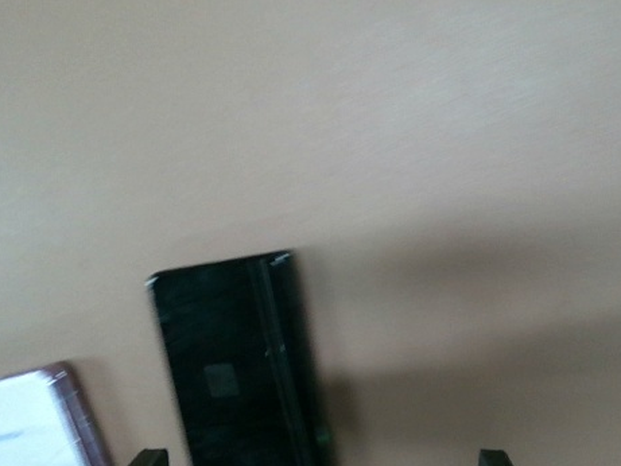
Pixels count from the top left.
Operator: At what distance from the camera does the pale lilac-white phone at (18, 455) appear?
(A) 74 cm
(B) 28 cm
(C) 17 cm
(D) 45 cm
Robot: B
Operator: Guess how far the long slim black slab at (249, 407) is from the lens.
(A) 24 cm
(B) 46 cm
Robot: A
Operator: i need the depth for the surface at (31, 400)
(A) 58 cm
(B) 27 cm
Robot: B
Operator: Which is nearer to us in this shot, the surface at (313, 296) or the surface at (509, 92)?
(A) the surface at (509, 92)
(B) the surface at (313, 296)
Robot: A
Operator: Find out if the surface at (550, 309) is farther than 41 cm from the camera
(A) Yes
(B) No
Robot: B
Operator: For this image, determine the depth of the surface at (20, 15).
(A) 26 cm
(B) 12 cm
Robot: A
